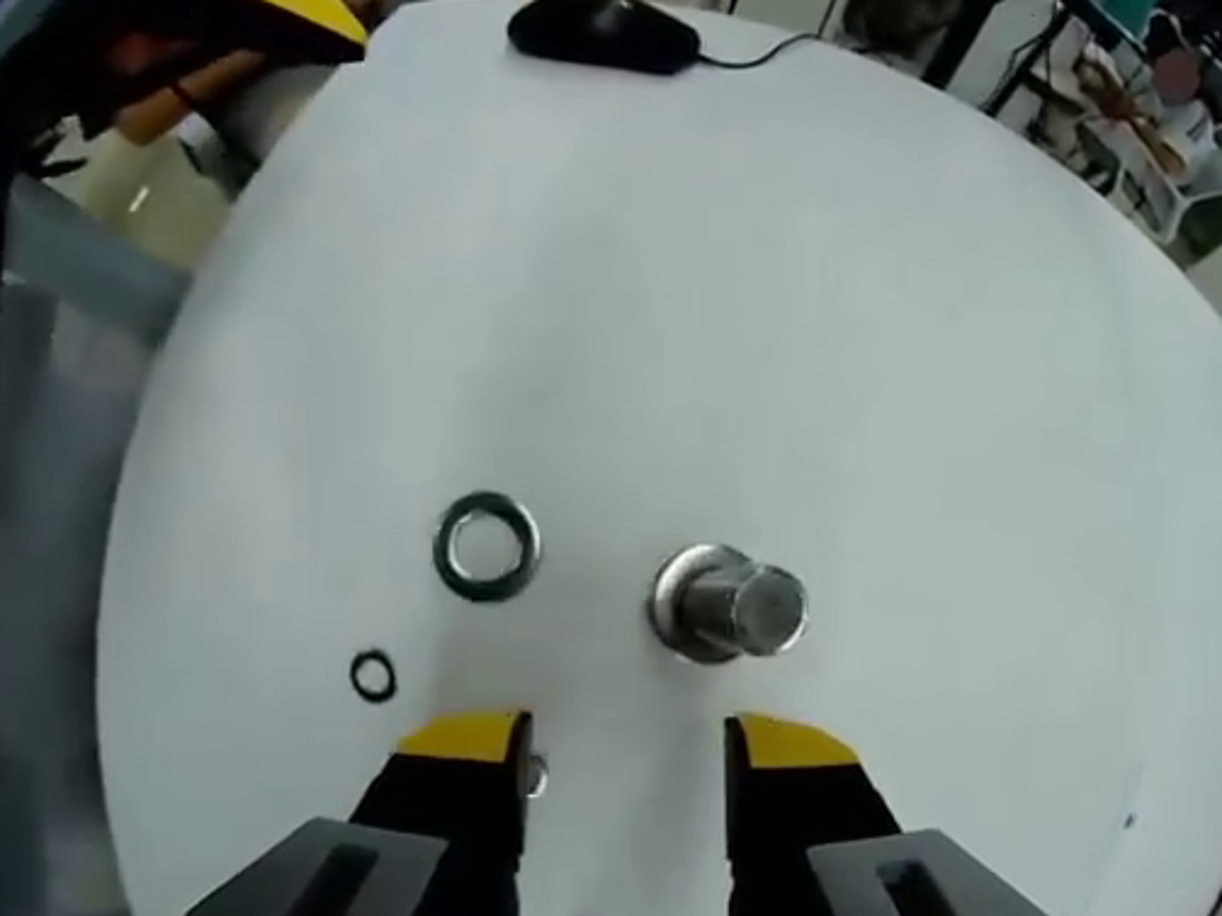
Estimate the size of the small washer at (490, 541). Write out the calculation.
True size ~ 3.4 cm
Edge pixels: (471, 598), (505, 497)
Apparent size = sqrt((505 - 471)**2 + (598 - 497)**2) = 107 px
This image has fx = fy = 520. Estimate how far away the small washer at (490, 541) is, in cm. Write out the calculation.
Depth = focal length * true size / apparent size = 520 * 3.4 / 107 = 16.5 cm
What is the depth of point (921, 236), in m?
0.193
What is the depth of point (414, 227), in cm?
18.4
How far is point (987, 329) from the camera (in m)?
0.185
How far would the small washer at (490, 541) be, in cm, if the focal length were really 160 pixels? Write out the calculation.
Depth = focal length * true size / apparent size = 160 * 3.4 / 107 = 5.1 cm
